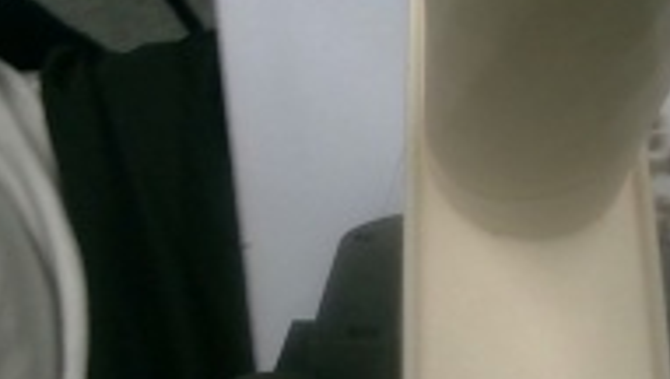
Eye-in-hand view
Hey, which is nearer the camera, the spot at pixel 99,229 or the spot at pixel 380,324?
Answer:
The spot at pixel 380,324.
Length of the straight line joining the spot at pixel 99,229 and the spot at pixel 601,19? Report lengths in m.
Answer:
0.231 meters.
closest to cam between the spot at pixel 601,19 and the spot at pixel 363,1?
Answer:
The spot at pixel 601,19.
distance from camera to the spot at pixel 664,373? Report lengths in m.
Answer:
0.072 meters.
